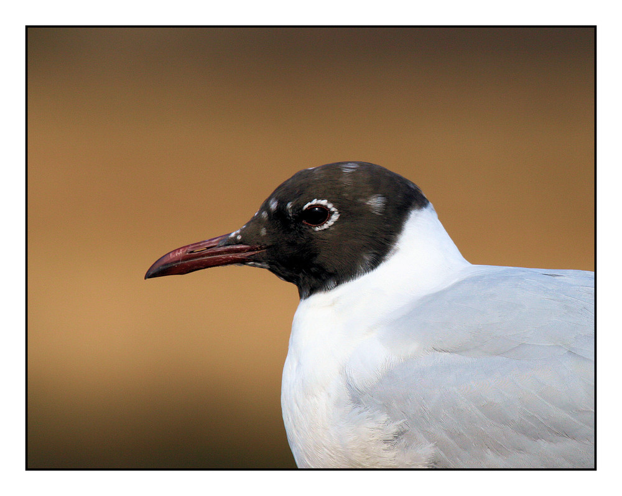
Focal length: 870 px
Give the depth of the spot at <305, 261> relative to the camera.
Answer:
297 millimeters
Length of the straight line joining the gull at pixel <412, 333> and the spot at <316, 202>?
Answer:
53 millimeters
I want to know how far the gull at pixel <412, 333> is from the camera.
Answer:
274 millimeters
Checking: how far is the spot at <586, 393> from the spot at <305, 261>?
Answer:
100 millimeters
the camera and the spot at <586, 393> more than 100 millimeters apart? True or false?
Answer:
True
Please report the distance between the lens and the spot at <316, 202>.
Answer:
287 millimeters
